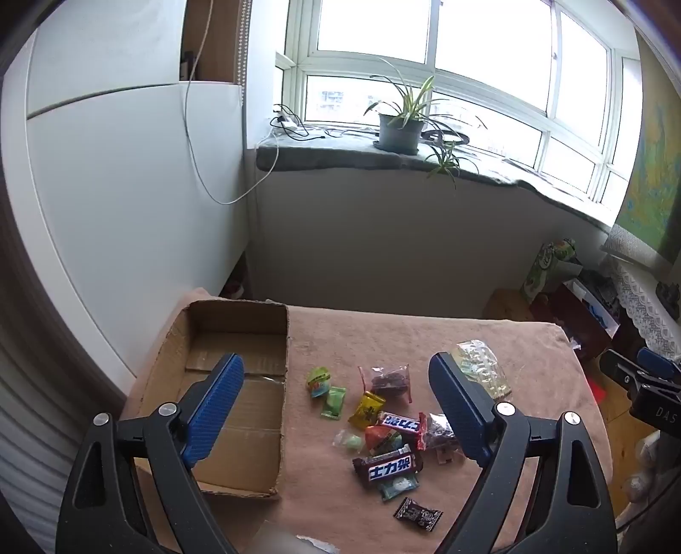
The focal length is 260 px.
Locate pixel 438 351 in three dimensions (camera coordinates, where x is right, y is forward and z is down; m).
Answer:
(0.168, 0.395, 0.110)

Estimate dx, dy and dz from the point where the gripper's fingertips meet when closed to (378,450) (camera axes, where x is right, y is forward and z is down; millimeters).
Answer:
(50, 131, 161)

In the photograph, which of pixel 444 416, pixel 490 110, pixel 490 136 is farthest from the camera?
pixel 490 136

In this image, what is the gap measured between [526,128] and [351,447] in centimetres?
188.3

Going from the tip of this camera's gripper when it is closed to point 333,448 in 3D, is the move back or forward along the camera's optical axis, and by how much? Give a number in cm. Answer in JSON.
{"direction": "forward", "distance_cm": 13.8}

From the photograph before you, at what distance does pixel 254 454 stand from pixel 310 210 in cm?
67.9

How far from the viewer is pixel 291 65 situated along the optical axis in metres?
0.965

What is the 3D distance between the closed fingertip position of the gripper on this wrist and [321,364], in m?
0.251

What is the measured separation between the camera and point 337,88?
113.6 centimetres

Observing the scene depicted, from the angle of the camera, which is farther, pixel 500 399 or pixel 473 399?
pixel 500 399

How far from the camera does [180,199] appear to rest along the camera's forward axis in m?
0.414

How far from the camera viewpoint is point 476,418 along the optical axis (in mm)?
68

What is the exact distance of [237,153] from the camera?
63.6 centimetres

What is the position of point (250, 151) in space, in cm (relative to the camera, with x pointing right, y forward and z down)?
(-24.9, 66.8, -38.4)

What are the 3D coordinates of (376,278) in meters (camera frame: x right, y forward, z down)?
(0.147, 0.929, -0.020)

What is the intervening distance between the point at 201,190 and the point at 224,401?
53.2 cm

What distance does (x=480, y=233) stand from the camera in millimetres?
791

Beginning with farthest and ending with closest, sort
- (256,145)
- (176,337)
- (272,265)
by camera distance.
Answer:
(272,265) > (256,145) > (176,337)

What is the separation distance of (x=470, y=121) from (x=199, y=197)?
1.491m

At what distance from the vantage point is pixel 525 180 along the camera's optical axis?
674 mm

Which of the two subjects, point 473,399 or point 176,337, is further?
point 176,337

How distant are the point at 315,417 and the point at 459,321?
314 millimetres

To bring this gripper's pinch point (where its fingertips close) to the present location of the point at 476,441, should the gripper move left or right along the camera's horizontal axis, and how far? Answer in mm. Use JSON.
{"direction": "right", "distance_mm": 46}

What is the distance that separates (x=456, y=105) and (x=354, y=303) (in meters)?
1.258

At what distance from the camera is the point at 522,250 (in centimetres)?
82.0

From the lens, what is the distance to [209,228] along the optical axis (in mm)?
556

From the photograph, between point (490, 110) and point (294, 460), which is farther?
point (490, 110)
